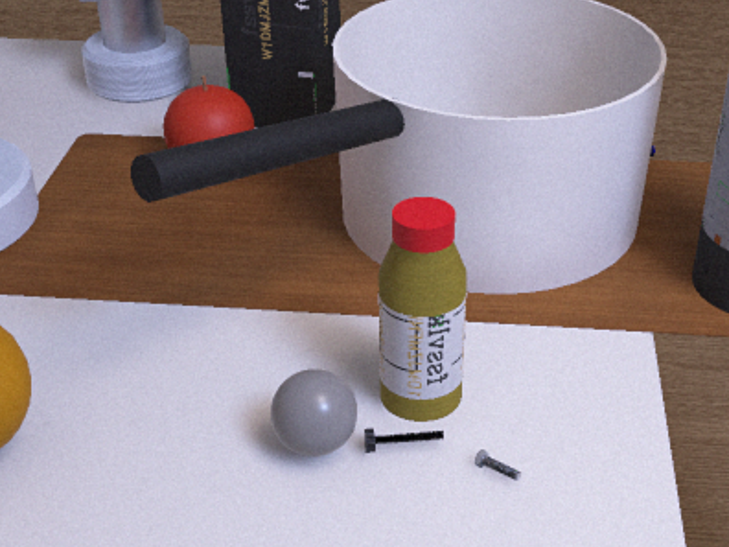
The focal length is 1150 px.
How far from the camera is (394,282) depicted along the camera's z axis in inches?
21.59

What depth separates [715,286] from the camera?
25.99 inches

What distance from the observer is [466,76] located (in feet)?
2.657

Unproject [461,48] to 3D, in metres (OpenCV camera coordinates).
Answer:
(0.067, -0.155, 0.798)

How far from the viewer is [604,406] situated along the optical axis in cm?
59.5

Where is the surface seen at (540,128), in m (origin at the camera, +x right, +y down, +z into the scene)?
(0.095, -0.078, 0.617)

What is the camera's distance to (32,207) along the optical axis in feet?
2.448

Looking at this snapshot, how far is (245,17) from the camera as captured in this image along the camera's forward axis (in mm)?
818

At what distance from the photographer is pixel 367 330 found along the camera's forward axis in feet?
2.145

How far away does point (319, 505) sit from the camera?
0.540m

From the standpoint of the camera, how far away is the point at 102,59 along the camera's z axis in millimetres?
888
